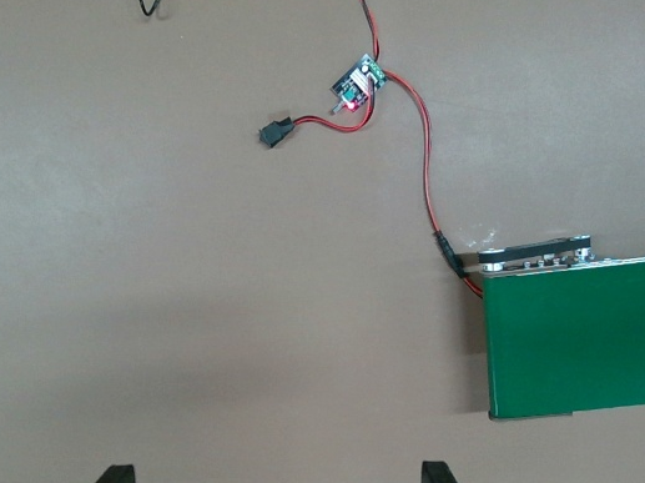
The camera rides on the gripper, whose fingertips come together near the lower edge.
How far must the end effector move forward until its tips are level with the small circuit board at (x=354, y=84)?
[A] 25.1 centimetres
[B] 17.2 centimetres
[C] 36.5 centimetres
[C]
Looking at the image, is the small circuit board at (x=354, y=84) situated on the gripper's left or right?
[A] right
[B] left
[A]
